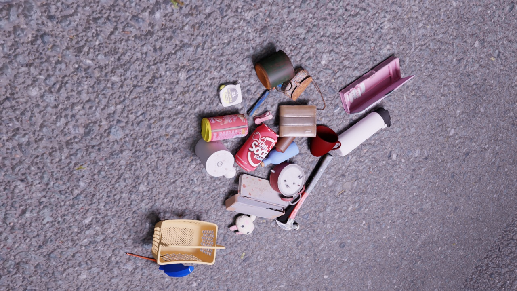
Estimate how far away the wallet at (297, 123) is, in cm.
114.2
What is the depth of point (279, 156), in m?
1.18
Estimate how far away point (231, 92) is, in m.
1.03
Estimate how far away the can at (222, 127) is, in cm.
104.8
